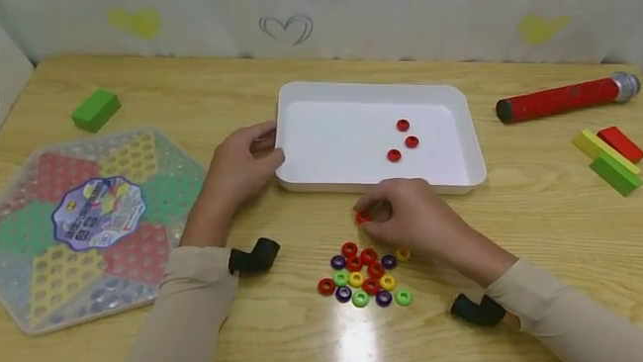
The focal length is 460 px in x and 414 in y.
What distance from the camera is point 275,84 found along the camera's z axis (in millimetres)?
714

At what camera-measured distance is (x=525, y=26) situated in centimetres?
68.4

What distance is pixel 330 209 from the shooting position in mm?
603

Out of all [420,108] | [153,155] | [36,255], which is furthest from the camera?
[420,108]

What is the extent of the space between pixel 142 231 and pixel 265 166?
0.547 ft

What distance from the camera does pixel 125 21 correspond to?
2.124 ft

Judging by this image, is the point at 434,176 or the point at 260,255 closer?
the point at 260,255

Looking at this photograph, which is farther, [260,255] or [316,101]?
[316,101]

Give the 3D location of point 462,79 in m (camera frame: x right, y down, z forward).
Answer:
(0.231, -0.184, 0.734)

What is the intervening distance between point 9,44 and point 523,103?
760mm

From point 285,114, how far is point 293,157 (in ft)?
0.231

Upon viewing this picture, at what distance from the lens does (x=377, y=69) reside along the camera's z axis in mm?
746

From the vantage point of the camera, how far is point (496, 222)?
1.936 ft

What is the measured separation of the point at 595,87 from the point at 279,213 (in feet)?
1.701

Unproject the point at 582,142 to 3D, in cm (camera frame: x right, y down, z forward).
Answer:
(37.8, -6.3, 66.6)

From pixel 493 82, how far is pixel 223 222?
49.9 cm

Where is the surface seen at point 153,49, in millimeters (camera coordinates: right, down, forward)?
(-272, -233, 712)

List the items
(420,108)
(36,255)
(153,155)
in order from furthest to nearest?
(420,108), (153,155), (36,255)

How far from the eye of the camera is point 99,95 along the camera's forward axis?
0.636 meters

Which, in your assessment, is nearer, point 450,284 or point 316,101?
point 450,284

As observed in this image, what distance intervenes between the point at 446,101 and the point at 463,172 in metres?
0.121

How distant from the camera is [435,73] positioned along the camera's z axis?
0.740m

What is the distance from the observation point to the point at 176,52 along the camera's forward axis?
0.720 meters
